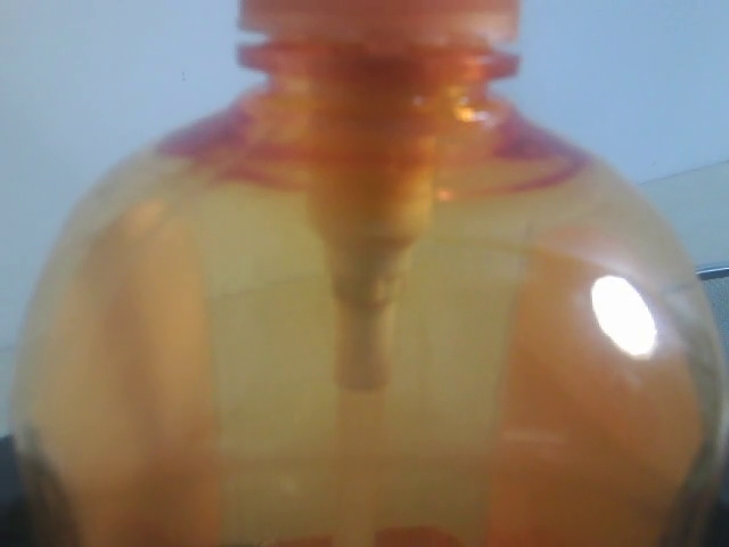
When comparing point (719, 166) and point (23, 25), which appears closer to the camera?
point (23, 25)

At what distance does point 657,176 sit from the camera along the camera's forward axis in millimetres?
505

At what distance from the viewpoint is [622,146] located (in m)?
0.483

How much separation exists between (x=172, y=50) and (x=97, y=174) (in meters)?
0.109

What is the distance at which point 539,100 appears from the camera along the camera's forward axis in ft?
1.473

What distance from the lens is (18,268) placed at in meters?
0.440

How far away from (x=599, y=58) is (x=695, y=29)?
3.15 inches

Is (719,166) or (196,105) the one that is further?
(719,166)

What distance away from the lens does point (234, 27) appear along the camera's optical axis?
38.6cm

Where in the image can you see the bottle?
(366, 341)

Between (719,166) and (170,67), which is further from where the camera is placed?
(719,166)

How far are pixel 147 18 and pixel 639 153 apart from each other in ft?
1.329

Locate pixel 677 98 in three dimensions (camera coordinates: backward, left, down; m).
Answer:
(-0.471, -0.261, -0.124)

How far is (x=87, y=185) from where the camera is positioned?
0.418m

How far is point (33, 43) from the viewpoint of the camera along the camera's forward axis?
36.7 centimetres

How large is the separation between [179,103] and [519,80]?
10.09 inches

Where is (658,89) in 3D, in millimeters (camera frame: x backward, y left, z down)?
(-463, -243, -130)

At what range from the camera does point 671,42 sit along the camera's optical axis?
445mm
